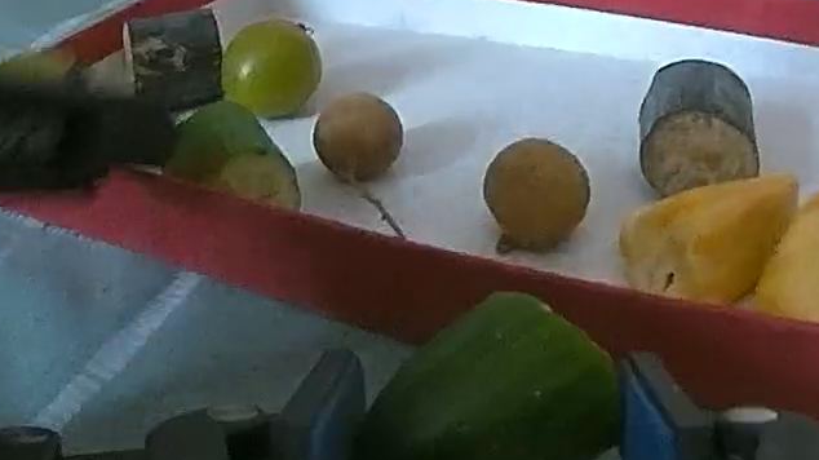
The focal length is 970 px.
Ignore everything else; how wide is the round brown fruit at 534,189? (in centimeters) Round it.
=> 3 cm
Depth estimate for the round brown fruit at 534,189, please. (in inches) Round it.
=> 10 in
